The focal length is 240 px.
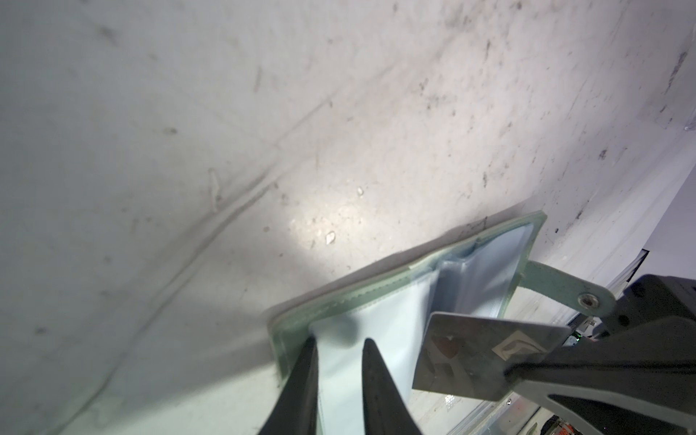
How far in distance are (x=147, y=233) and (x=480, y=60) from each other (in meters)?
0.10

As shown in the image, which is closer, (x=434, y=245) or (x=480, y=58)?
(x=480, y=58)

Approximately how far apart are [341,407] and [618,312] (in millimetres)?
173

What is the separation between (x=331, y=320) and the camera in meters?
0.09

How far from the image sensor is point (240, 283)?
0.07 m

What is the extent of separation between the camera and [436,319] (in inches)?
4.37

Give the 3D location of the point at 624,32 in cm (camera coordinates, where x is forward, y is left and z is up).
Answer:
(10.6, -12.3, 7.4)

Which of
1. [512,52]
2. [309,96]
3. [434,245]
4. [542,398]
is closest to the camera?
[309,96]

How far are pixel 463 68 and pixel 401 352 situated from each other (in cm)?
12.4

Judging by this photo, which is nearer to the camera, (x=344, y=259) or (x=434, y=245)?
(x=344, y=259)

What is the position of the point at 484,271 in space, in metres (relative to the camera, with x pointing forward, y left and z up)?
(0.134, -0.077, -0.030)

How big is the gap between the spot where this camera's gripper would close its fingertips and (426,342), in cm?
5.0

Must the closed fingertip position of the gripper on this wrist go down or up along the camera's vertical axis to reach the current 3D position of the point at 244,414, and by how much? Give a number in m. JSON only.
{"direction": "down", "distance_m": 0.021}

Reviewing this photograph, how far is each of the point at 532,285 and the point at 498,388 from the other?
7.0 cm

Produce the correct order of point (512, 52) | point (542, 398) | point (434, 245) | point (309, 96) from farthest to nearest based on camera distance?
point (542, 398), point (434, 245), point (512, 52), point (309, 96)

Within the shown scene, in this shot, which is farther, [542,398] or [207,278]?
[542,398]

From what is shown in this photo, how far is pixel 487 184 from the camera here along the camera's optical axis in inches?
4.04

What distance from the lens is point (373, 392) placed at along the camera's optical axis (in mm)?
68

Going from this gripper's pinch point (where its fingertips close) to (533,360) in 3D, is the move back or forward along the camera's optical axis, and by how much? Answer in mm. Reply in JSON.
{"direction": "forward", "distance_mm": 26}

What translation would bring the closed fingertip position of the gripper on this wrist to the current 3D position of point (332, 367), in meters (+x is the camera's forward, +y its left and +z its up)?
(0.010, 0.005, -0.012)

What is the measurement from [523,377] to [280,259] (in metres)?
0.14

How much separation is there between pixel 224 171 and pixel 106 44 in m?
0.03

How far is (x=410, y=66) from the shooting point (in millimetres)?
65

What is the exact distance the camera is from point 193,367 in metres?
0.07

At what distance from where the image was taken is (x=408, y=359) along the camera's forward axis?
0.453 feet

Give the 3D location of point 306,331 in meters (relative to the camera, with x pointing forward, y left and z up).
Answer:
(0.088, 0.013, -0.040)

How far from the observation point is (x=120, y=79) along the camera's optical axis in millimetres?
42
